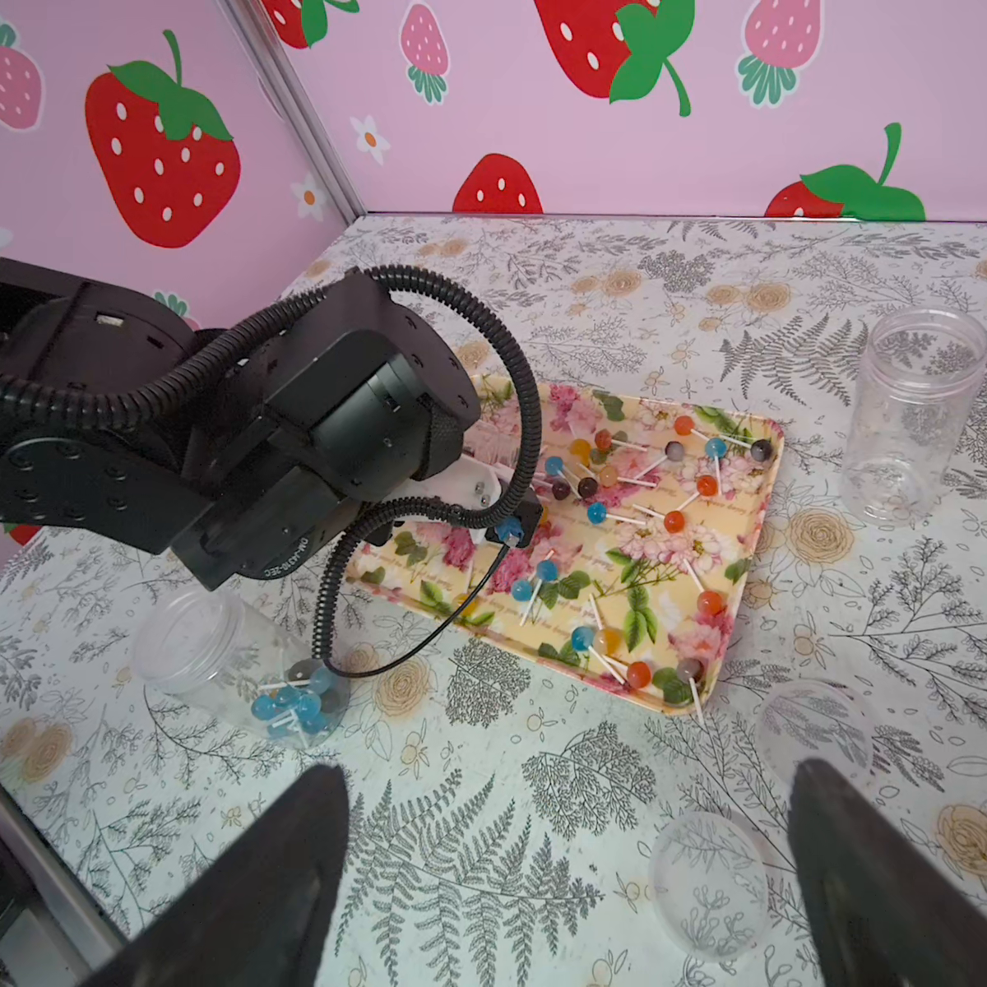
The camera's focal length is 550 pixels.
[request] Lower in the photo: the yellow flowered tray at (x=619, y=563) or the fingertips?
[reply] The fingertips
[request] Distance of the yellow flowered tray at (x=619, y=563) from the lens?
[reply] 37.8 cm
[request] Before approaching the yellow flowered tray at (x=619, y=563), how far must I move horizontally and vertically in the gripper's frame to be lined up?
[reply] Right 3.5 cm and down 12.6 cm
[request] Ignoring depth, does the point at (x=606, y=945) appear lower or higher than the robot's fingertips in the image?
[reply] Lower
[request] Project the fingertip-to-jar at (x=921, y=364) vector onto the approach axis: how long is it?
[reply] 22.7 cm
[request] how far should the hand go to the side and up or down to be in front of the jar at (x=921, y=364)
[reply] Right 18.7 cm and up 1.0 cm
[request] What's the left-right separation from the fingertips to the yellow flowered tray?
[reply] Right 3.5 cm
